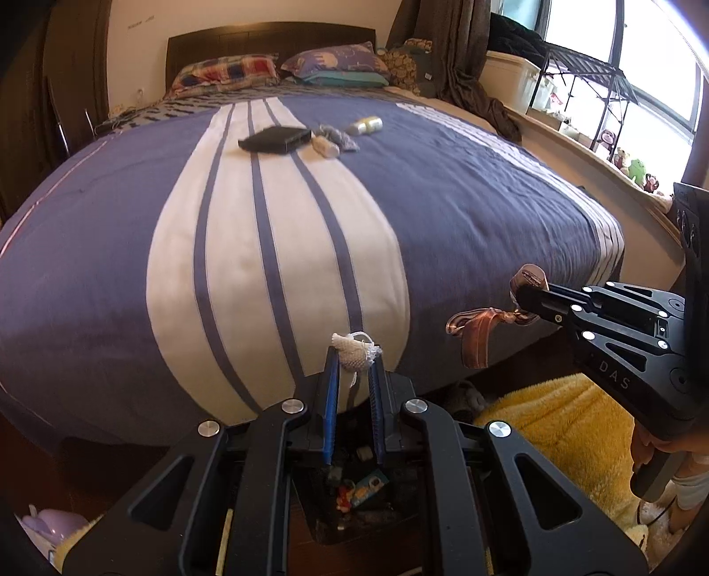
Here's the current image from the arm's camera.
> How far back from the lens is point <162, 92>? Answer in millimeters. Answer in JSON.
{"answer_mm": 1123}
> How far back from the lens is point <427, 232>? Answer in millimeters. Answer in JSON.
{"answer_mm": 225}
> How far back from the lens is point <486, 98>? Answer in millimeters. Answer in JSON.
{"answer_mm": 995}
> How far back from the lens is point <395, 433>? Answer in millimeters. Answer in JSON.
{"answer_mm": 68}
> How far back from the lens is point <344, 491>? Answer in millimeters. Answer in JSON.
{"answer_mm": 426}
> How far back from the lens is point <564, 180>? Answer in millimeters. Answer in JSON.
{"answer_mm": 527}
